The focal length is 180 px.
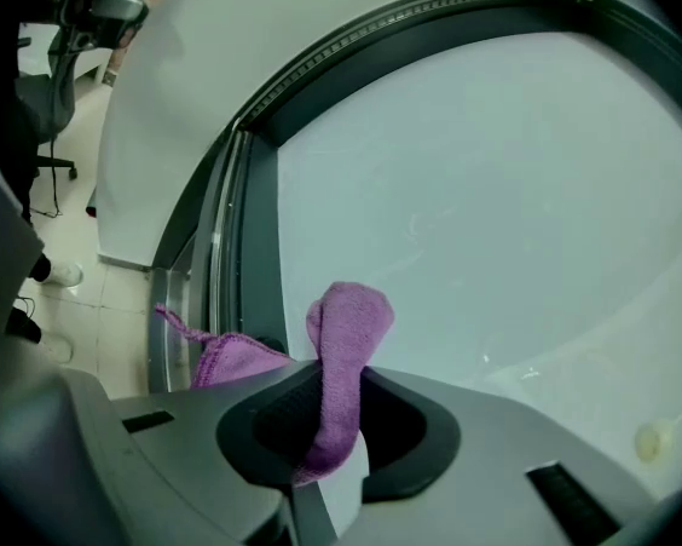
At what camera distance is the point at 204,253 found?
0.17 metres

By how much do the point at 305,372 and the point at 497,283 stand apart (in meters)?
0.13

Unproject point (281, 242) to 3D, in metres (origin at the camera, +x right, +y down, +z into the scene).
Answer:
(-0.076, -0.038, 0.225)

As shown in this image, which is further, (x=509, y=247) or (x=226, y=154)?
(x=226, y=154)

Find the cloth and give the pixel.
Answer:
[340,365]

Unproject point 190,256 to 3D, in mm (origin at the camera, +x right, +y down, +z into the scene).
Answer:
(-581, -65, 596)

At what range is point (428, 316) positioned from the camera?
0.12 m

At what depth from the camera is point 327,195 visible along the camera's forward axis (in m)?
0.20

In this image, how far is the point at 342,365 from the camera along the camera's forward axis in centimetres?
9.6

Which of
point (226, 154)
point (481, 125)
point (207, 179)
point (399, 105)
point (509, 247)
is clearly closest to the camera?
point (509, 247)

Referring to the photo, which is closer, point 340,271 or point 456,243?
point 456,243

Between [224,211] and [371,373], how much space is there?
21.3 centimetres

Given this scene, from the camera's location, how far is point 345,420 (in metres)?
0.09

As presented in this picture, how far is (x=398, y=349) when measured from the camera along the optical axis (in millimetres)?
126

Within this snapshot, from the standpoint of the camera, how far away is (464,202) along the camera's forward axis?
120mm

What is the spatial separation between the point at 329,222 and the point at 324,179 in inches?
2.52

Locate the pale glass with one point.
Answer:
(508,207)

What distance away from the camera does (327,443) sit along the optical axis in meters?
0.08

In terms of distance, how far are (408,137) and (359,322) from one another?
190 mm
